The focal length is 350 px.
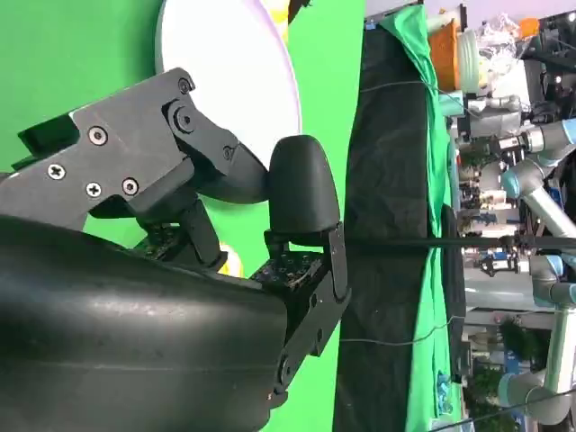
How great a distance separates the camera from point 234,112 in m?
0.335

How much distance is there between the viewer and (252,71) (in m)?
0.357

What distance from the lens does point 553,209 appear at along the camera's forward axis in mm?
1027

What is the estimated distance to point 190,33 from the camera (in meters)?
0.283

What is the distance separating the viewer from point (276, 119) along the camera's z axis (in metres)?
0.389

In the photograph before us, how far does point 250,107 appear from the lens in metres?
0.355

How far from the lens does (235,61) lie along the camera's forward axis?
336 millimetres
